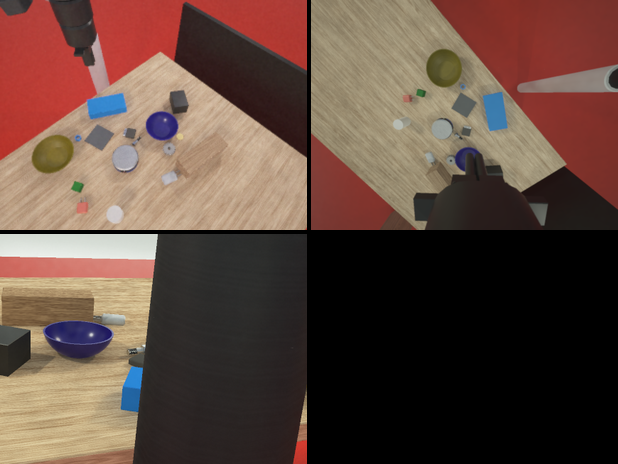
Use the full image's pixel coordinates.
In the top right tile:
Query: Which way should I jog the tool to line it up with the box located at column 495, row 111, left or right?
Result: right
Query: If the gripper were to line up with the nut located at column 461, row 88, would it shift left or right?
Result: left
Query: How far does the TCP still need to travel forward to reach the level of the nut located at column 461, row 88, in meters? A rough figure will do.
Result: 0.30m
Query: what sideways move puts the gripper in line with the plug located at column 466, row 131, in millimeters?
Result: left 11mm
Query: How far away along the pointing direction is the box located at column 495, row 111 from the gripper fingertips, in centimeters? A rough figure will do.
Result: 28cm
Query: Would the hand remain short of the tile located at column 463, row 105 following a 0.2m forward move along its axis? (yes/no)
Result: yes
